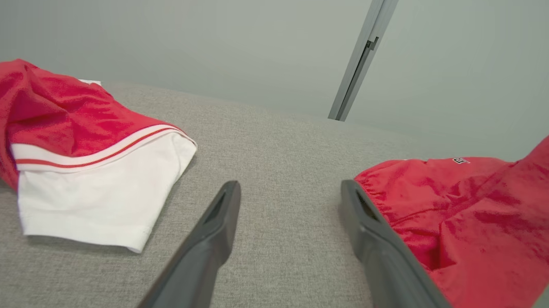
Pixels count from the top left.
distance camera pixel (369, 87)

75.2 cm or so.

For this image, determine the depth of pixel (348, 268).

Pixel (348, 268) sits about 19.6 cm away.

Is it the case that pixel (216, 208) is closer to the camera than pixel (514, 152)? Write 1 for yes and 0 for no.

1

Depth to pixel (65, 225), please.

About 16.5 cm.

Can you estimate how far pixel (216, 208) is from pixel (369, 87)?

Roughly 76.1 cm.

